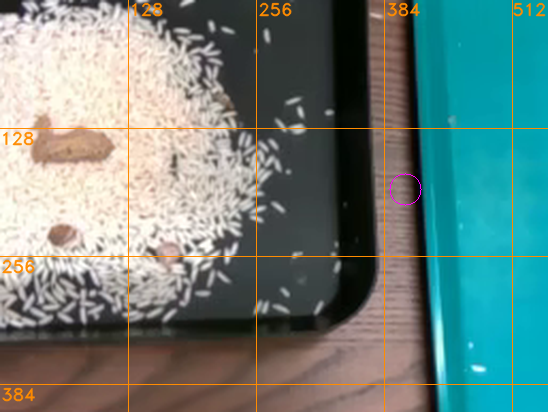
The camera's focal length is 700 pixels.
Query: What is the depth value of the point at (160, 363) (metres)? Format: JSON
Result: {"result_m": 0.284}
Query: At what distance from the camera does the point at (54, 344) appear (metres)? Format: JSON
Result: {"result_m": 0.282}
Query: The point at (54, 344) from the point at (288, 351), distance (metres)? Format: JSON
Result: {"result_m": 0.087}
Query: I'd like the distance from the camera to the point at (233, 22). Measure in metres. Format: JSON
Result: {"result_m": 0.313}
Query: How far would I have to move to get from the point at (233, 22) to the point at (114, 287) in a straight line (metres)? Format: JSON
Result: {"result_m": 0.122}
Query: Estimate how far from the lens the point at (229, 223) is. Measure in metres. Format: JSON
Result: {"result_m": 0.293}
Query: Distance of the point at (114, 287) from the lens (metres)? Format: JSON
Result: {"result_m": 0.288}
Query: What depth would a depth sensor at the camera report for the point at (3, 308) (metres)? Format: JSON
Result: {"result_m": 0.286}
